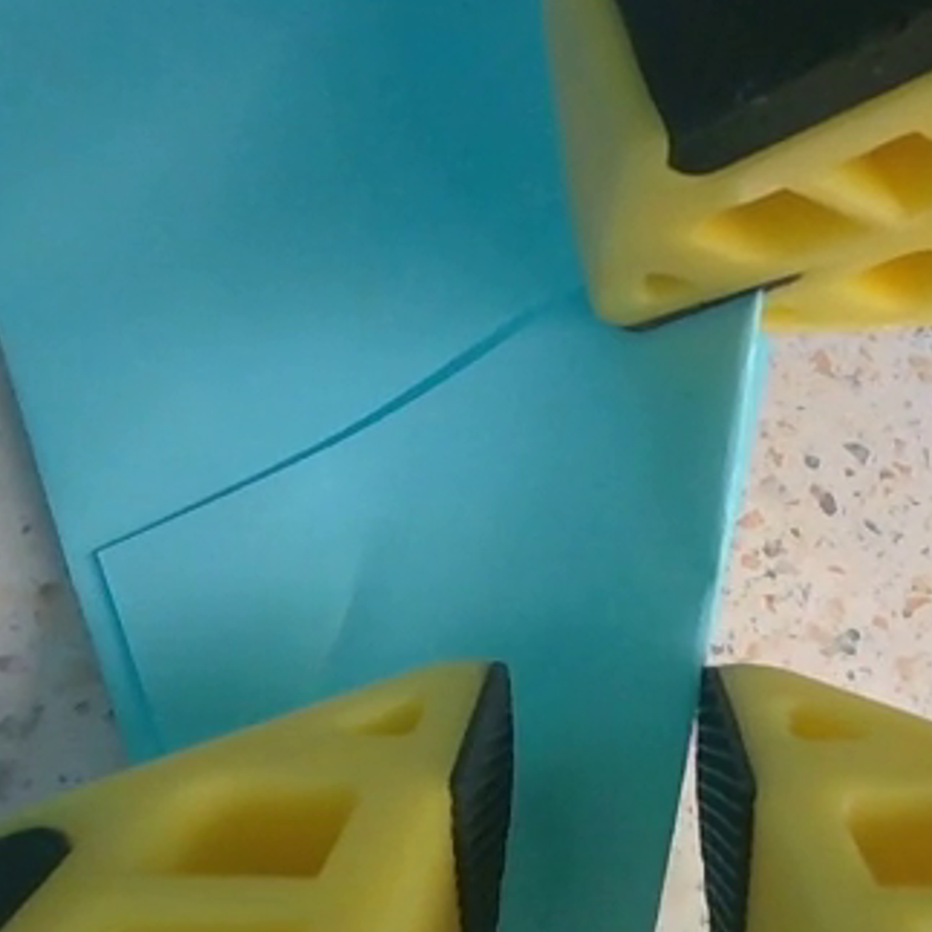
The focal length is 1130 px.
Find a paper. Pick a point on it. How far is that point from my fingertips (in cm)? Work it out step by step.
Where the fingertips would meet: pixel (603, 719), depth: about 9.3 cm
Paper: pixel (347, 445), depth: about 13.3 cm
Forward = object depth - fingertip depth = 13.3 - 9.3 = 4.0 cm
Right of the fingertips: about -3.0 cm
Down from the fingertips: about -1.8 cm
Distance = sqrt(forward^2 + right^2 + down^2) = sqrt(4.0^2 + (-3.0)^2 + (-1.8)^2) = 5.3 cm
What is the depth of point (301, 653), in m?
0.121
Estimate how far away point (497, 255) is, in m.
0.151
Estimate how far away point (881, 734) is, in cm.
7.5
